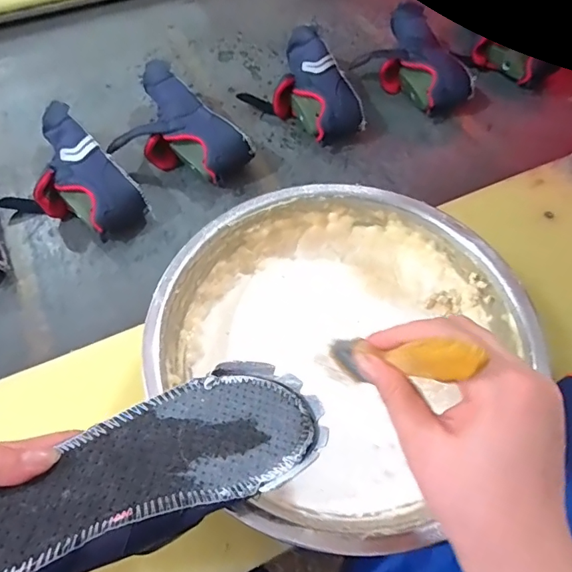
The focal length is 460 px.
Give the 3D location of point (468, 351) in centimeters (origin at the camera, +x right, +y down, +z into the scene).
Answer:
(7.7, 2.8, 19.4)

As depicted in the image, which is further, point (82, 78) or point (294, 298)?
point (82, 78)

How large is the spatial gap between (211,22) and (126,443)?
884mm

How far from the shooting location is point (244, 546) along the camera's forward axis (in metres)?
0.38

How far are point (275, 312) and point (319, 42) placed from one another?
0.51m

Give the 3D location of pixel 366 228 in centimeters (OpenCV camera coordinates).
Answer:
(8.9, -6.3, 50.8)

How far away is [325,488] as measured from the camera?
0.39m

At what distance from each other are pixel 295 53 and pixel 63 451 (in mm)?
726

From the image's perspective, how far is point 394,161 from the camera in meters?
0.72

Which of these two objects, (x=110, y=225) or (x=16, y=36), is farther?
(x=16, y=36)

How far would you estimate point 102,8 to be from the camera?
3.080 feet

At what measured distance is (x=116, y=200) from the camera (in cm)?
58.8

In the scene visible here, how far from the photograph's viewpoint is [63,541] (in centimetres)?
24.5

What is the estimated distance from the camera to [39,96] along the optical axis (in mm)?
800

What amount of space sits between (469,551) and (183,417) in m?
0.18

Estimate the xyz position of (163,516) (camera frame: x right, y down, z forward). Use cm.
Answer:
(-7.3, 13.7, 26.6)

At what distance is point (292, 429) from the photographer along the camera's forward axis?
31.6cm

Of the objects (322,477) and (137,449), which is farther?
(322,477)

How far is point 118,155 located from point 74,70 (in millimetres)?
283

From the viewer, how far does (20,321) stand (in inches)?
21.85

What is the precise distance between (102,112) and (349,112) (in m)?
0.41

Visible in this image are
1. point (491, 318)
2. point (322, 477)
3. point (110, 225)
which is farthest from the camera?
point (110, 225)

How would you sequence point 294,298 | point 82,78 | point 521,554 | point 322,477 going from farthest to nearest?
point 82,78 > point 294,298 > point 322,477 > point 521,554
